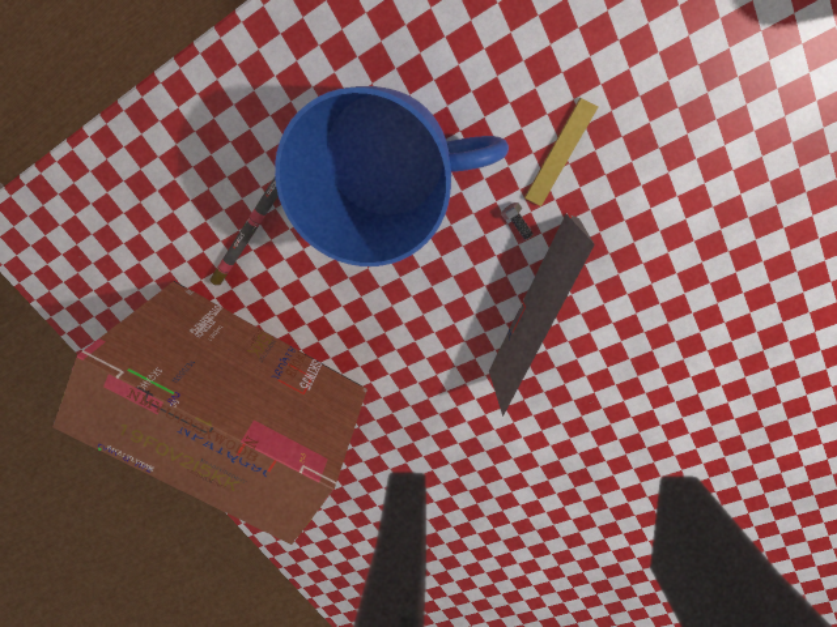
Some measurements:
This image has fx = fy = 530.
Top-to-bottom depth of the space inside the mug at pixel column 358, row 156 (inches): 3
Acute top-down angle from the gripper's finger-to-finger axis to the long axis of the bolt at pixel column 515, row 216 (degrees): 55
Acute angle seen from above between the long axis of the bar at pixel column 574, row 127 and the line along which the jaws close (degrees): 65
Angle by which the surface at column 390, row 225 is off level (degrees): 84
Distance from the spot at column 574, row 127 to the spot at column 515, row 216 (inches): 3
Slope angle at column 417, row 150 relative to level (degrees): 0
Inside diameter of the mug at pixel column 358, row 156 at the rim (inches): 4
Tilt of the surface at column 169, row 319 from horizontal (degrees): 90
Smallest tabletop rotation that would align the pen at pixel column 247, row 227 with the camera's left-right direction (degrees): 52
